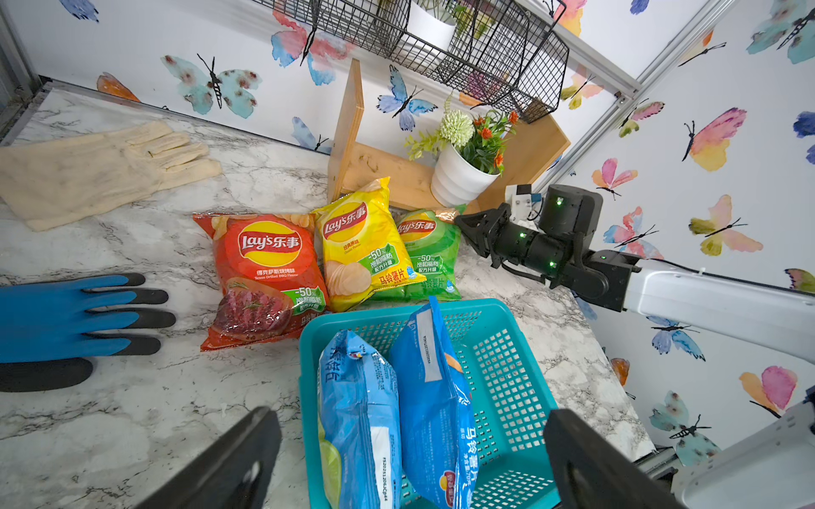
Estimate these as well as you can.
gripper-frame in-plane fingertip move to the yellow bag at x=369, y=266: 6 centimetres left and 11 centimetres down
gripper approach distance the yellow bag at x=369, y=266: 31 centimetres
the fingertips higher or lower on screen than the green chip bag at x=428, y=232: lower
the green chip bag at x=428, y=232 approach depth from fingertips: 40 centimetres
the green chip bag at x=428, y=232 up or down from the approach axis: down
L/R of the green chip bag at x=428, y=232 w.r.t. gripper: right
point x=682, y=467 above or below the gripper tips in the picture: below
